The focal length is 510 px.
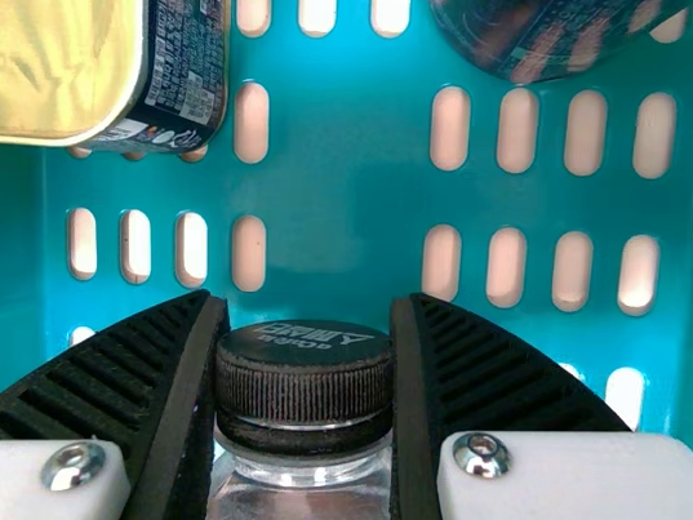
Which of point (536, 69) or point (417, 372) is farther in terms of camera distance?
point (536, 69)

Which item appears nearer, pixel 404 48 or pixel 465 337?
pixel 465 337

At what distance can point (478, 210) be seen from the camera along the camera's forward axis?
0.143 metres

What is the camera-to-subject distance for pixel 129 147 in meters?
0.123

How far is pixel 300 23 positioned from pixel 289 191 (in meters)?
0.047

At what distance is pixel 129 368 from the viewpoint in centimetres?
9.5

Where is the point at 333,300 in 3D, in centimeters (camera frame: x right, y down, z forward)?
(-0.4, 1.2, 15.0)

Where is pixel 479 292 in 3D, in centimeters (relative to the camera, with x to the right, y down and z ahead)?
(3.8, 0.9, 14.6)

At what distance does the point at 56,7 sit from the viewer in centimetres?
9.8

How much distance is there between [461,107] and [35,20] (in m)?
0.103

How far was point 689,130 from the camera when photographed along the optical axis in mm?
134

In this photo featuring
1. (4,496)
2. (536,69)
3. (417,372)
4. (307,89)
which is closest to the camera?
(4,496)

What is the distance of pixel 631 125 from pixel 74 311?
17.4 cm

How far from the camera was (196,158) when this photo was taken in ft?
0.489

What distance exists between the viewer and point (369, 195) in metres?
0.146

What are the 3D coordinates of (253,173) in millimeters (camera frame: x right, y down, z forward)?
(-27, -25, 148)

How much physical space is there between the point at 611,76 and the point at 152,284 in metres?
0.144

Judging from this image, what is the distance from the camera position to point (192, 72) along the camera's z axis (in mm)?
117

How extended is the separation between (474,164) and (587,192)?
0.032 metres

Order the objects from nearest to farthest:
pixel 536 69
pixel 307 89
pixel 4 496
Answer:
pixel 4 496, pixel 536 69, pixel 307 89

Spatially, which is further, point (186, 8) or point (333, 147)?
point (333, 147)

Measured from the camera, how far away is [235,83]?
145 millimetres
